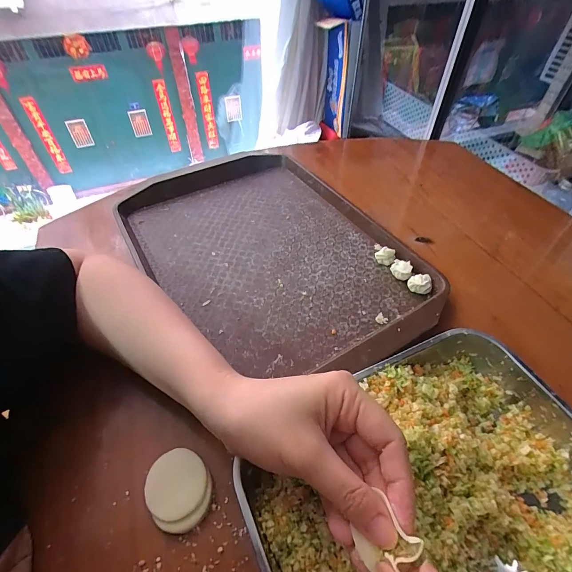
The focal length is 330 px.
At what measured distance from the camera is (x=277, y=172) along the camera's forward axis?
0.58 meters

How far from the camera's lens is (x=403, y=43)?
3.398 feet

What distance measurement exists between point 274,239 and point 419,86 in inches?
40.11

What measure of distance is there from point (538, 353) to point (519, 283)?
0.310 ft

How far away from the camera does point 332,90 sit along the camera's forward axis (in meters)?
1.42

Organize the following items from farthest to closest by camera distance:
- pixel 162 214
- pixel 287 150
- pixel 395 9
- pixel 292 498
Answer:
pixel 395 9 → pixel 287 150 → pixel 162 214 → pixel 292 498

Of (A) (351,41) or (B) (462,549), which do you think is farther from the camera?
(A) (351,41)

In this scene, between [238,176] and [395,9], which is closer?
[238,176]

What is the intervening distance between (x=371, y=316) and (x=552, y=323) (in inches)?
7.97

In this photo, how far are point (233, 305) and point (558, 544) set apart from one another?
324 millimetres

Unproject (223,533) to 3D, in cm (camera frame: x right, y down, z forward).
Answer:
(-4.6, 18.1, 23.9)

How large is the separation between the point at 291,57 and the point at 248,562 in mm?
1724

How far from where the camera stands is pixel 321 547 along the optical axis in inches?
8.25

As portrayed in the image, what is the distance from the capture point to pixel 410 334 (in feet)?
1.05

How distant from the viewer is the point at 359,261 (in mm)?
423

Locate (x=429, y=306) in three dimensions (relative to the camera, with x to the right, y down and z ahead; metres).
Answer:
(0.152, 0.022, 0.346)

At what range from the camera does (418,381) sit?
0.28 m

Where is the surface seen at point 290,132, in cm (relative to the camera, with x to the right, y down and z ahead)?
(1.8, -66.4, 141.6)

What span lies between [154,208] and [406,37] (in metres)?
1.01

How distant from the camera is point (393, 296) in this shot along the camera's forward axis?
1.261 feet

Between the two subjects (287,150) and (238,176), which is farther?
(287,150)

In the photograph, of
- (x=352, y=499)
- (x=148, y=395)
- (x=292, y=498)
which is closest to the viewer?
(x=352, y=499)

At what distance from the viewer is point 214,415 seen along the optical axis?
20.6 cm
